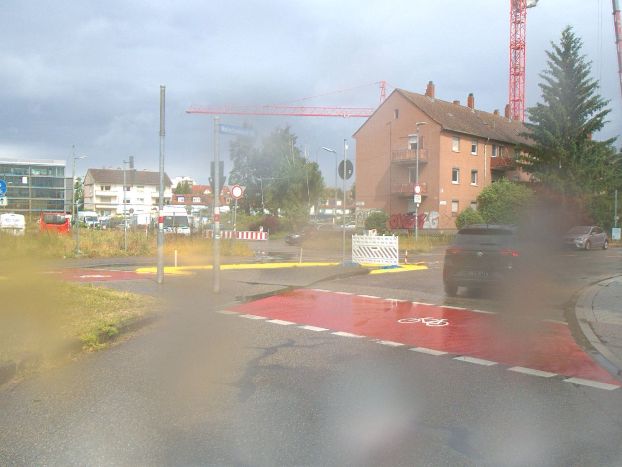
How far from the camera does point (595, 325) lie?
10.6 metres

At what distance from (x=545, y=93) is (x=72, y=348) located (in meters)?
59.4

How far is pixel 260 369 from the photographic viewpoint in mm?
7026

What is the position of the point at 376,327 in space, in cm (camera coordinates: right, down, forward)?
(98, 134, 1003)

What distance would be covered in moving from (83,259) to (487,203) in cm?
4213

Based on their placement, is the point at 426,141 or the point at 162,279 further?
the point at 426,141

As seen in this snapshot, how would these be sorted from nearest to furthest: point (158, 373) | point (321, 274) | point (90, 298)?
point (158, 373)
point (90, 298)
point (321, 274)

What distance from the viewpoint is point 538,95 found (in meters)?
59.6

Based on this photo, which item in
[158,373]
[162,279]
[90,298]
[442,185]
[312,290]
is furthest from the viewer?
[442,185]

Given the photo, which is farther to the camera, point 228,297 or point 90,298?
point 228,297

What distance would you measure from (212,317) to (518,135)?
56.2m

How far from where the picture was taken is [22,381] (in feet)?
20.9

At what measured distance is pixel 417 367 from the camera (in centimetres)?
728

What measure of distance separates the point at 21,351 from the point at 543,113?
194 feet

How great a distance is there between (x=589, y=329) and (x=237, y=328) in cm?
524

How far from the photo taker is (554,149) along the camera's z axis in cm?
6019

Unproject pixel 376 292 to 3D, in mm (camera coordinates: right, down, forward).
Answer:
(1457, 1255, 14953)

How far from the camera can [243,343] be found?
27.8 feet

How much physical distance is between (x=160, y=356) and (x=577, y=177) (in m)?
57.9

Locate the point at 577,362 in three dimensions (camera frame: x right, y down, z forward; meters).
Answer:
(3.12, 1.44, 7.80)

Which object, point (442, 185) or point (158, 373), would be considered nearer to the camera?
point (158, 373)

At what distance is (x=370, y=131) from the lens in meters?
63.0

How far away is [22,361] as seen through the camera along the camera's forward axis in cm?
647
